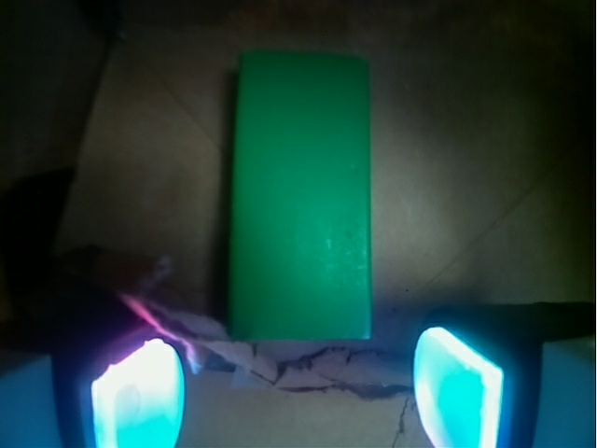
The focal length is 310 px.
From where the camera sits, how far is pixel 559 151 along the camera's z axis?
4.43 inches

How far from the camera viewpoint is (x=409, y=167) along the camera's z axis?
0.105 meters

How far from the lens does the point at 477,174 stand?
108 mm

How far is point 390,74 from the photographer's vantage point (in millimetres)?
106

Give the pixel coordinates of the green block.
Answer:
[300, 191]

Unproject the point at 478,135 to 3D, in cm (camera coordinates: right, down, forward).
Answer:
(7.2, -3.4, 10.9)

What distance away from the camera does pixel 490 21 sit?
0.113 m

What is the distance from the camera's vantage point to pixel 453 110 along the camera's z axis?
0.355ft

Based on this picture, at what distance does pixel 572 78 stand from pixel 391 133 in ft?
0.310

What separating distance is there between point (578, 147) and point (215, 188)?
0.477ft

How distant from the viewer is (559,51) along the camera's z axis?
0.384 feet

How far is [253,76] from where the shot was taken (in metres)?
0.089

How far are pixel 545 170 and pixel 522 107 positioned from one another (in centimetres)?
2.6

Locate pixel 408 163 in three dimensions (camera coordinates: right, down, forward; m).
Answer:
(0.043, -0.022, 0.105)
